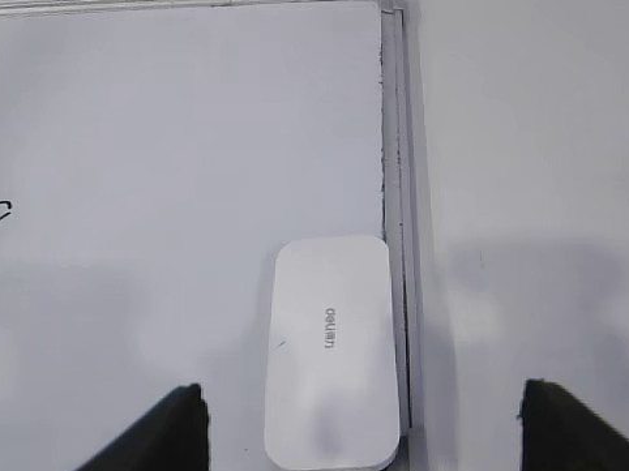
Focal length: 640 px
The gripper needs to line up with the eraser at x=332, y=368; what side-to-side move does that take?
left: 1.1 centimetres
how much further does the gripper need to advance to be level with the eraser at x=332, y=368
[1] 33.3 centimetres
[2] 15.6 centimetres
[3] 71.0 centimetres
[2]
